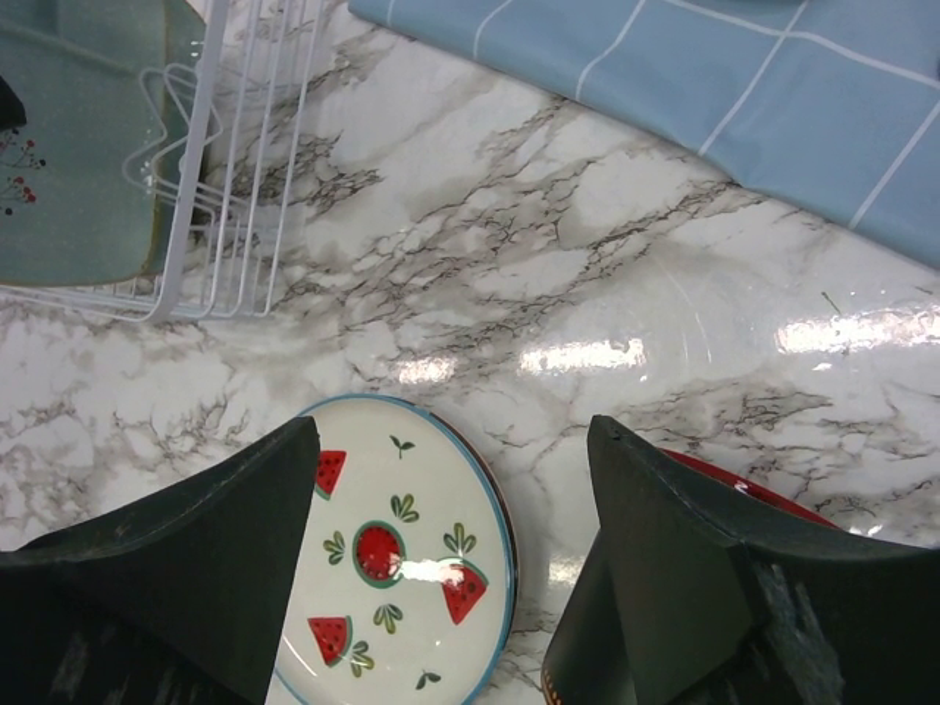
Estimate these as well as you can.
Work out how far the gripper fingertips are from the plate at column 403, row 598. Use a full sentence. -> The distance separating the plate at column 403, row 598 from the fingertips is 245mm.
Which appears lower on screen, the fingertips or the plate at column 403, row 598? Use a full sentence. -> In the frame, the plate at column 403, row 598 appears lower than the fingertips.
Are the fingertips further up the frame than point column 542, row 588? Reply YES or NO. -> YES.
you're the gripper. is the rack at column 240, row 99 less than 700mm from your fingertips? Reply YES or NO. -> YES
